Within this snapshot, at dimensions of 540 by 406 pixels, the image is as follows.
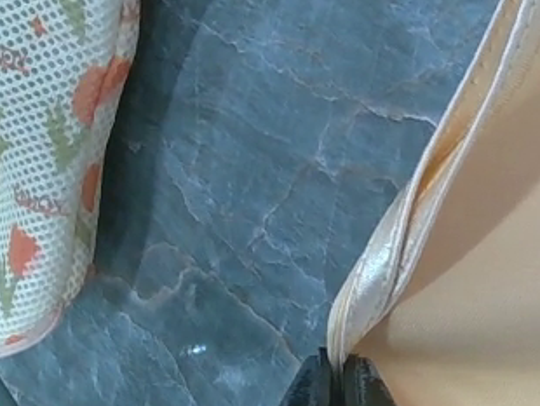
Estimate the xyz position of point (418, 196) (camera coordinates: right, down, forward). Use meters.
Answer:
(0.038, -0.002, 0.170)

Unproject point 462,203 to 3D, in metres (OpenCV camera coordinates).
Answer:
(0.050, 0.000, 0.174)

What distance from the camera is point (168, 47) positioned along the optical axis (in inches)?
9.86

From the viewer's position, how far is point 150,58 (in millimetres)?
258

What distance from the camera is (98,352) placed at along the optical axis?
0.312 metres

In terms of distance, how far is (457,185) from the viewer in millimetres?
175

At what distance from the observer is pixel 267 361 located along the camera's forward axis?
237mm

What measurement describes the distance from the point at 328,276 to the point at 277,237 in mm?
23

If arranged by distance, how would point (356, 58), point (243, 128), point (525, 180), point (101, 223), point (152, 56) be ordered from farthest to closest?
1. point (101, 223)
2. point (152, 56)
3. point (243, 128)
4. point (356, 58)
5. point (525, 180)

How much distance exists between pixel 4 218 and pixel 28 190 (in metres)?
0.025

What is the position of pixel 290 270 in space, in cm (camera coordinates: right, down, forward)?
(0.7, 2.2, 22.3)

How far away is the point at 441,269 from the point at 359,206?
0.033 m

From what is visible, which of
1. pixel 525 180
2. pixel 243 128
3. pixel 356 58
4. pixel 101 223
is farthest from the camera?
pixel 101 223

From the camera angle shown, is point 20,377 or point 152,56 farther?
point 20,377

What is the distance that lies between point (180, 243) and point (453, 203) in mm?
119

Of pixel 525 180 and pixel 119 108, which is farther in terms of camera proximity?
pixel 119 108

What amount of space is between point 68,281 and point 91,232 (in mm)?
21

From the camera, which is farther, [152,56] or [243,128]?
[152,56]

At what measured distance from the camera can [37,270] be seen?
26.0 centimetres

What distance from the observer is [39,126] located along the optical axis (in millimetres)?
242

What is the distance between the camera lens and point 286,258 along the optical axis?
224 mm

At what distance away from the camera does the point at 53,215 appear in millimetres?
251

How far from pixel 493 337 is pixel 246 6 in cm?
12.6
